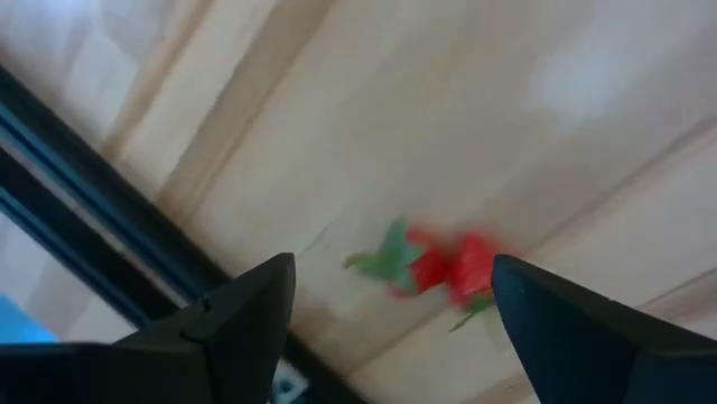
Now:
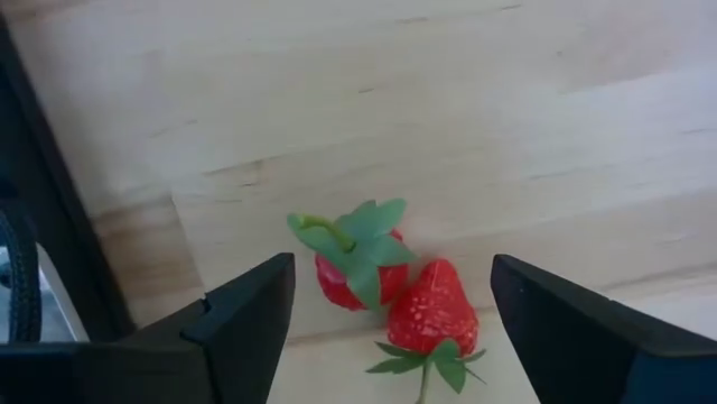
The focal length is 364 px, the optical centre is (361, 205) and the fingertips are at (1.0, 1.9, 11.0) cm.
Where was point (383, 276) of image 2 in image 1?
[417, 268]
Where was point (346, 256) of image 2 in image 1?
[388, 268]
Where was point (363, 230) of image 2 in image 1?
[391, 244]
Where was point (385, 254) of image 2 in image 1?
[409, 252]
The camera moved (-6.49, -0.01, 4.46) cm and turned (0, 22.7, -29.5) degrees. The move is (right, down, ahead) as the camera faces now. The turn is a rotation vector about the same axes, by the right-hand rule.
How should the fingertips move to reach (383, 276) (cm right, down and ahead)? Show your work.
Match in image 1: (417, 268)
Lens distortion: small
Without the rotation = (417, 268) rotated by (0, -22.7, 29.5) degrees = (237, 253)
Parallax in x = 237 - 383 = -146 px
Pixels from centre = 237 - 361 = -124 px
Depth = (focal length * move right - pixels from centre * move ahead) / parallax = (364 * (-6.49) - (-124) * 4.46) / (-146) = (-2362.36 - (-553.04)) / (-146) = -1809.32 / (-146) = 12.4 cm
Right of the camera = (x - centre x) * depth / focal length = (383 - 361) * 12.4 / 364 = 0.7 cm
Down from the camera = (y - centre y) * depth / focal length = (276 - 205) * 12.4 / 364 = 2.4 cm
Offset = (right, down, depth) - fingertips = (0.7, 2.4, 12.4) - (1.0, 1.9, 11.0) = (-0.3, 0.5, 1.4) cm
Between the fingers? maybe
